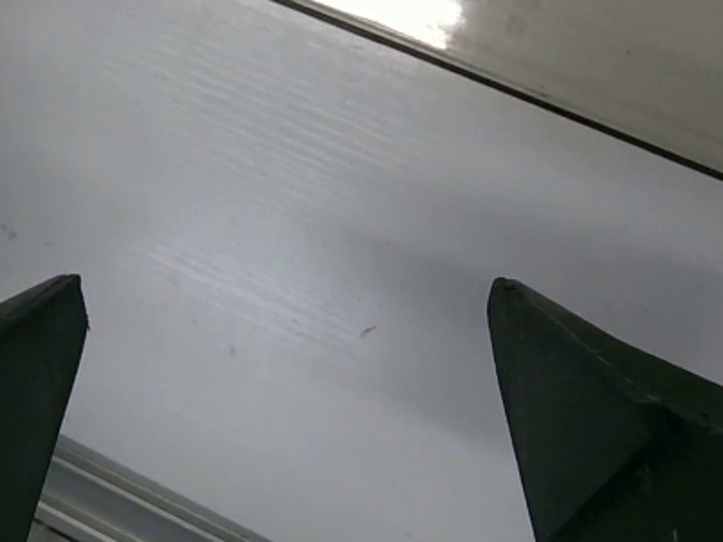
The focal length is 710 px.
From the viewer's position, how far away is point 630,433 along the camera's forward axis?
88 millimetres

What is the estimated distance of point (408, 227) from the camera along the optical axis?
0.265 metres

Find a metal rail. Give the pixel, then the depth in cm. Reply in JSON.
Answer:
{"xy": [170, 533], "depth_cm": 32.9}

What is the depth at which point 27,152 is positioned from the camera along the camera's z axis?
0.944 ft

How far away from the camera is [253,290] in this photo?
0.934ft

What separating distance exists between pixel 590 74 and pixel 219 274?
158 millimetres

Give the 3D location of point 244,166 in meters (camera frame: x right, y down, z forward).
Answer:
(-0.046, -0.041, 0.271)

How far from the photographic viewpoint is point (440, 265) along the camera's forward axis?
267mm

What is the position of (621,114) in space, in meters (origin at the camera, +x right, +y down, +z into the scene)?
(0.087, -0.053, 0.240)

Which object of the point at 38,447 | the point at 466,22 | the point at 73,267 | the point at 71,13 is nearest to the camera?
the point at 38,447

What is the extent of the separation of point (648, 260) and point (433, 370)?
0.087 metres

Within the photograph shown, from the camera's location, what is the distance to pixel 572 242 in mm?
255

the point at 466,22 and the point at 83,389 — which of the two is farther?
the point at 83,389

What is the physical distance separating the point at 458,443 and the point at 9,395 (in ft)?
0.663

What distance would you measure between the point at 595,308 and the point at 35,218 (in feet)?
0.754

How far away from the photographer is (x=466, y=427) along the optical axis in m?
0.283

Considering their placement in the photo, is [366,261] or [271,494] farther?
[271,494]

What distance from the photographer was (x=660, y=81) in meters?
0.235
